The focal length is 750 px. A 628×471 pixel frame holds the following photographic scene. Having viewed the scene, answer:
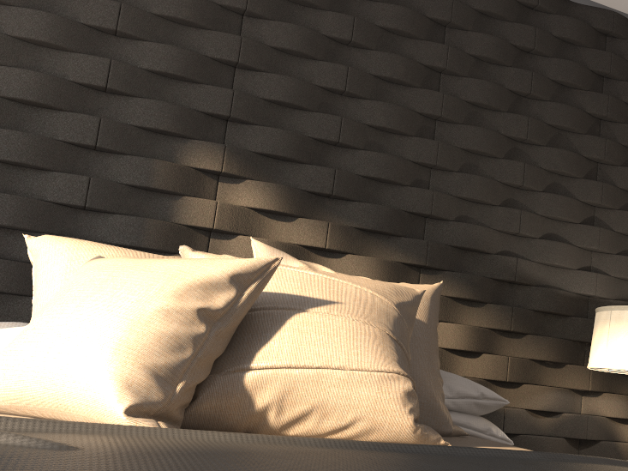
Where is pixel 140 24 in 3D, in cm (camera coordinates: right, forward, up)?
(-57, 266, 70)

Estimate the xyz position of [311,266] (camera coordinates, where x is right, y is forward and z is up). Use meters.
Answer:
(-0.01, 2.18, -0.09)

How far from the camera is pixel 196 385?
1568mm

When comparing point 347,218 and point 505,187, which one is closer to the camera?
point 347,218

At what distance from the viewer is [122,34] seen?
2652 millimetres

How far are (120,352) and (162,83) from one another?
1466 millimetres

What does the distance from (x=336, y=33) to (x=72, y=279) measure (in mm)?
1576

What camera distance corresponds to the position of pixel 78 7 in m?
2.62

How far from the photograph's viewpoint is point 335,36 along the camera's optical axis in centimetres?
286

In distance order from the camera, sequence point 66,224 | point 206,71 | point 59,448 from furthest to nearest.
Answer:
1. point 206,71
2. point 66,224
3. point 59,448

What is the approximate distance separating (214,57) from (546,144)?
1.39 metres

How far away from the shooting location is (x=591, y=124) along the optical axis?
319cm

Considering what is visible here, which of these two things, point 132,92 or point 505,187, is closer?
point 132,92

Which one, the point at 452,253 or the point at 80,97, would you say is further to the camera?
the point at 452,253

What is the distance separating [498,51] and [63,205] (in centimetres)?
176

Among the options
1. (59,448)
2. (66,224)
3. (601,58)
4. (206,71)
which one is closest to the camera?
(59,448)

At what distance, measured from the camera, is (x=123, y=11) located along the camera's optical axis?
2639mm

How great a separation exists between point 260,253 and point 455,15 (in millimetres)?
1435

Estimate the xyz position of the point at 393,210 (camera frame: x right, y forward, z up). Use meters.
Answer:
(0.30, 2.83, 0.09)

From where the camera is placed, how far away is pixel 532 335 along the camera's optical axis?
116 inches

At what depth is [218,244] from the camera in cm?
266

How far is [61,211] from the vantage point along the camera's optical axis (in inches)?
99.5

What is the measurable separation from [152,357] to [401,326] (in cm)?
63
